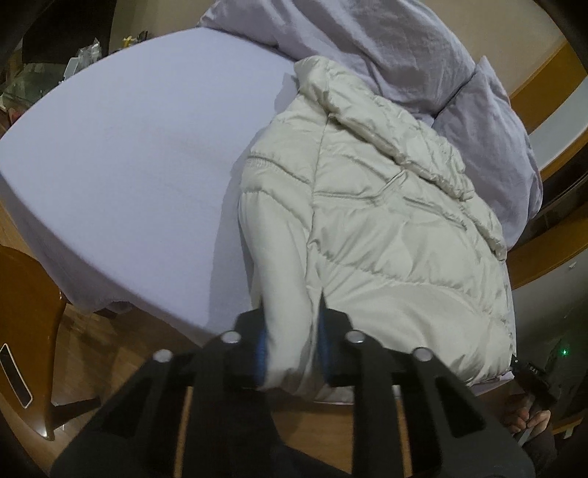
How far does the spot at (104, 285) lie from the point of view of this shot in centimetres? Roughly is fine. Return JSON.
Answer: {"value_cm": 10}
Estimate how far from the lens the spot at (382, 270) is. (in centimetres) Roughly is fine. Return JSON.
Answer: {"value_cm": 15}
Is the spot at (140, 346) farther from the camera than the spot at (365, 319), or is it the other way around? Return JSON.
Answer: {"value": "spot at (140, 346)"}
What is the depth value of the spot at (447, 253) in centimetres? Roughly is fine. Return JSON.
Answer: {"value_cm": 18}
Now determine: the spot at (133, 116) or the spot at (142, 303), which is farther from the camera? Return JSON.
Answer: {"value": "spot at (133, 116)"}
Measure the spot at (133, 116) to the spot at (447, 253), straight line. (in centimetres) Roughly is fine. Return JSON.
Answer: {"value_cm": 32}
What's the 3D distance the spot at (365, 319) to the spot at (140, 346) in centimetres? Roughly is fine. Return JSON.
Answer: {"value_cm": 77}
